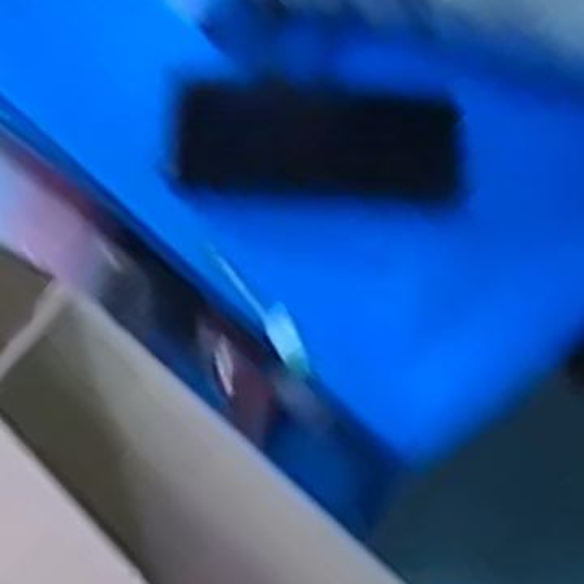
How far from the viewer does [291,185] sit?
691mm

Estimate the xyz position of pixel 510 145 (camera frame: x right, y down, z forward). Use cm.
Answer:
(12.1, -8.2, 67.9)

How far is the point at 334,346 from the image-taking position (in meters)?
0.676

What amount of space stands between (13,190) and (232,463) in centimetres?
35.1

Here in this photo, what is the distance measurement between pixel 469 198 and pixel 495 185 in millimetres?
16

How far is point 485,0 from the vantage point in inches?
26.39

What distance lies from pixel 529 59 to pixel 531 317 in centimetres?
14.1

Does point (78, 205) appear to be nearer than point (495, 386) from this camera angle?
No

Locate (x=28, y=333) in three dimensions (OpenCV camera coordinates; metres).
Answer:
(-0.150, 0.023, 0.682)

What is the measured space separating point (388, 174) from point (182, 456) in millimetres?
195

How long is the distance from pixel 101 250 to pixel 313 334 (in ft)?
1.005

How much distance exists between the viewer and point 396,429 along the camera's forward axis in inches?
26.17

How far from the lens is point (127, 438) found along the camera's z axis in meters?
0.674

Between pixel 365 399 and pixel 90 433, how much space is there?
155 mm

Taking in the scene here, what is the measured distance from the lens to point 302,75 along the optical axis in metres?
0.706

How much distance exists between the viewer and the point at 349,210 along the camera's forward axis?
690mm

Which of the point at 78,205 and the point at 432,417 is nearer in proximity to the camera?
the point at 432,417

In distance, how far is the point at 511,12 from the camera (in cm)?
66.8

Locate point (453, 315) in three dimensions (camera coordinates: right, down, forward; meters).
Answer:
(0.089, 0.013, 0.677)

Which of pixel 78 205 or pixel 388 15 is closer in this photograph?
pixel 388 15

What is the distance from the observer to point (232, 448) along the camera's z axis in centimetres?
66.3
